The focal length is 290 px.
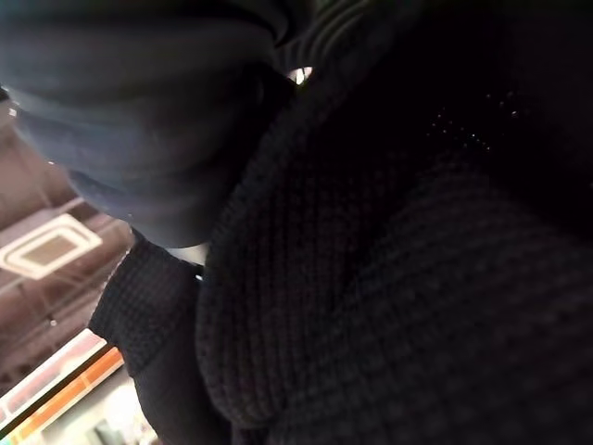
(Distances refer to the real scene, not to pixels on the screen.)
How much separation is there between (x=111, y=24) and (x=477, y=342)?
0.193ft

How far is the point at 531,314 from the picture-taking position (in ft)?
0.100

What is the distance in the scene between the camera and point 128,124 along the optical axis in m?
0.051

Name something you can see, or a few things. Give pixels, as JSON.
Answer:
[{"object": "knit fabric", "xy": [389, 278]}]

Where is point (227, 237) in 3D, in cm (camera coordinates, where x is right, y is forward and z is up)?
(-0.9, 5.0, 0.0)

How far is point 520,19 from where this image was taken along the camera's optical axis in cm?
6.7

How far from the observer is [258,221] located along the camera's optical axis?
50mm

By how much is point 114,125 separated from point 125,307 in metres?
0.056

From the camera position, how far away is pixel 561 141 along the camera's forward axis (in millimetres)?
47

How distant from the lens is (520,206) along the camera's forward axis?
4.3 centimetres

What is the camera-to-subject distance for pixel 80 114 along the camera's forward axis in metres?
0.049

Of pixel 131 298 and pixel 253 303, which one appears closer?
pixel 253 303

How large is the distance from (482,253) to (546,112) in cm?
3.0

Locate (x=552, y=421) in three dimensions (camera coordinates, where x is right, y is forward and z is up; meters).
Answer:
(0.029, 0.031, -0.020)

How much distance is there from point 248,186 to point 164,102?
20 mm

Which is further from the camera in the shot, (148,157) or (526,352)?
(148,157)

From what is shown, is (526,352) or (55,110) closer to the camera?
(526,352)

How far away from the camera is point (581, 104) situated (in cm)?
6.2
